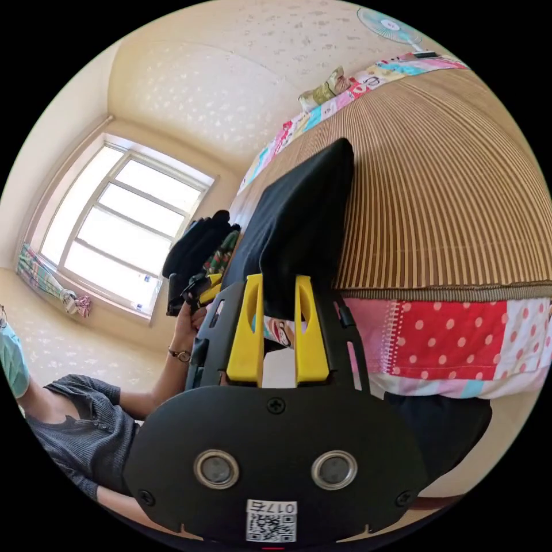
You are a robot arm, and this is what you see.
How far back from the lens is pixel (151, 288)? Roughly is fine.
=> 1.7 meters
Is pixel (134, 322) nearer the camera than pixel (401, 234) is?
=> no
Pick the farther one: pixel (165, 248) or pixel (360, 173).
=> pixel (165, 248)
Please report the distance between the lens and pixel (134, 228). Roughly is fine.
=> 1.6 meters
